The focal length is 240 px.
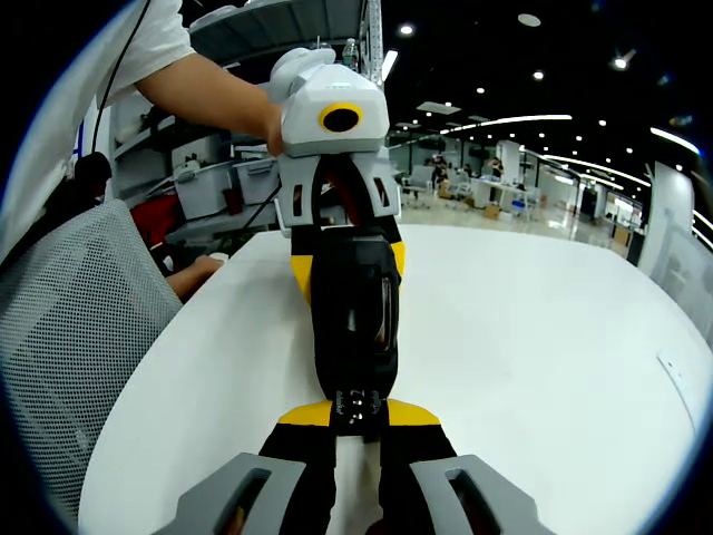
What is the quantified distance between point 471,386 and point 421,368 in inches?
1.55

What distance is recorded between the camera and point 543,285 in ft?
0.834

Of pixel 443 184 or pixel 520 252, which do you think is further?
pixel 443 184

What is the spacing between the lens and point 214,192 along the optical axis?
1022mm

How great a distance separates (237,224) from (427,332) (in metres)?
1.087

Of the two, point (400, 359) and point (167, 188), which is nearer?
point (400, 359)

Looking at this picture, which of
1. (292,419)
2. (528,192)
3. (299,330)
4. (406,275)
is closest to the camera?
(292,419)

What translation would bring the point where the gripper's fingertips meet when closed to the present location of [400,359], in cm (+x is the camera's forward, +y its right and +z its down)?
(4.2, 2.6, -0.5)

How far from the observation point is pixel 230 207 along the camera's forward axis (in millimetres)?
1068

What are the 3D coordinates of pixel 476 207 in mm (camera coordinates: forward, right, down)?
(4196, 2360, -1526)

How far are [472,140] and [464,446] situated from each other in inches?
256.00

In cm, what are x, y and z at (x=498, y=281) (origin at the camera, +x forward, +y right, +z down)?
(26.9, 18.0, -0.2)

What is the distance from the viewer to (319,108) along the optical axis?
0.111 m

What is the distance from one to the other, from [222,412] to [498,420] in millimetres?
177

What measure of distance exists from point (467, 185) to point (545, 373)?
5077 millimetres

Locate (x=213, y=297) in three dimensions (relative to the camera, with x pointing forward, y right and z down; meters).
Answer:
(0.242, -0.173, 0.016)

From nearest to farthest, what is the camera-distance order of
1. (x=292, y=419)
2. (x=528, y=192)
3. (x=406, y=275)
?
(x=292, y=419), (x=406, y=275), (x=528, y=192)

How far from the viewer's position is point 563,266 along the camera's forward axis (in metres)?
0.311

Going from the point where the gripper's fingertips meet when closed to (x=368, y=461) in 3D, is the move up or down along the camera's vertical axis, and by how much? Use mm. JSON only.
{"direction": "down", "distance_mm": 33}

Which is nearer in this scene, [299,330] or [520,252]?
[299,330]

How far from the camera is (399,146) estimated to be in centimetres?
497.2

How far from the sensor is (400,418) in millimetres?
89

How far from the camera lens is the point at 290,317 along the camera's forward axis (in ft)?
0.708

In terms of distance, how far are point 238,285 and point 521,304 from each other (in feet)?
1.104

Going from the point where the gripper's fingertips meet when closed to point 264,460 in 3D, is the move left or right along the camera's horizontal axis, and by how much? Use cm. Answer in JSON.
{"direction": "left", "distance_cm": 3.1}

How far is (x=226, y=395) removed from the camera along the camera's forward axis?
13.2cm

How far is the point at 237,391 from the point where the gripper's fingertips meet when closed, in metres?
0.090
